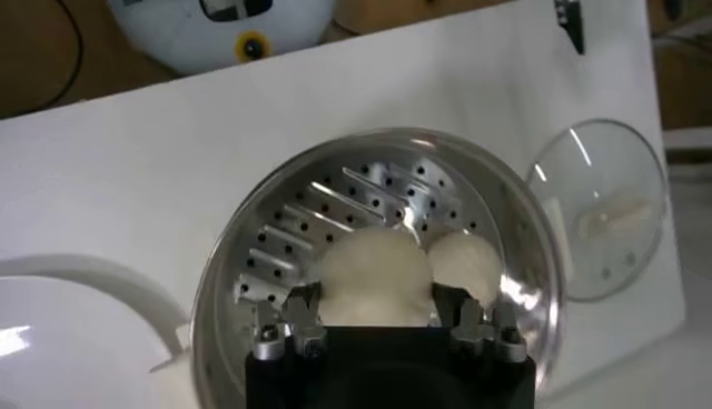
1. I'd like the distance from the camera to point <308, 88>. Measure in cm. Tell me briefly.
The estimated depth of point <308, 88> from the camera is 45.7 cm.
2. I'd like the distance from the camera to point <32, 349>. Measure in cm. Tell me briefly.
The estimated depth of point <32, 349> from the camera is 39.5 cm.
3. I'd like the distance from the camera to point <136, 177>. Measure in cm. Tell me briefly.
The estimated depth of point <136, 177> from the camera is 41.2 cm.
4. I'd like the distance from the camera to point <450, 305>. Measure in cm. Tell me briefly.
The estimated depth of point <450, 305> from the camera is 20.9 cm.
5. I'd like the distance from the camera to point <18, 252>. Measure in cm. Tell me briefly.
The estimated depth of point <18, 252> from the camera is 38.9 cm.
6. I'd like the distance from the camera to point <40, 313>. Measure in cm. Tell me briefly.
The estimated depth of point <40, 313> from the camera is 39.0 cm.
